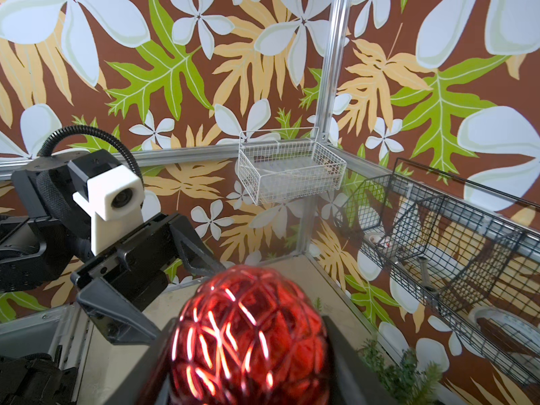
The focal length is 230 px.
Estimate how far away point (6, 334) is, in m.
0.60
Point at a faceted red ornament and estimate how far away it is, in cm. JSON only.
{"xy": [250, 336], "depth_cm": 6.4}
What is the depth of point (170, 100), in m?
0.54
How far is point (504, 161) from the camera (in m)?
0.35
